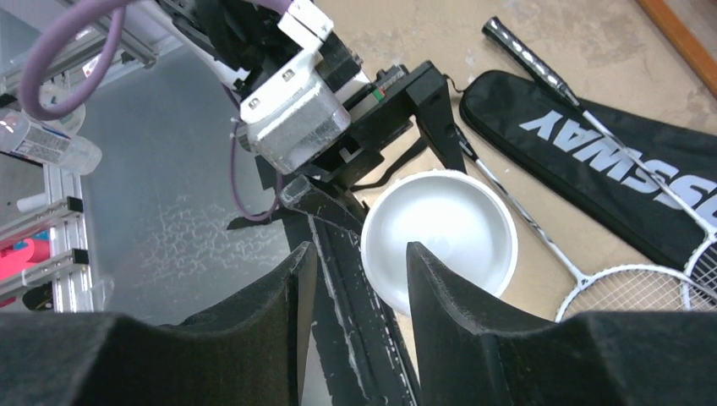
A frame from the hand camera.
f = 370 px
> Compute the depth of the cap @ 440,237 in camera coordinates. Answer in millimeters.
165 mm
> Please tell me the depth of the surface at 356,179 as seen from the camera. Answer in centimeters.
29.3 cm
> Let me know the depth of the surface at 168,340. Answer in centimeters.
4.3 cm
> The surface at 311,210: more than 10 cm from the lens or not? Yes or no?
Yes
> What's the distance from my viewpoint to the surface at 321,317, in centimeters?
55.3 cm
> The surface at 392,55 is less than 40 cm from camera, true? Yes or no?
No
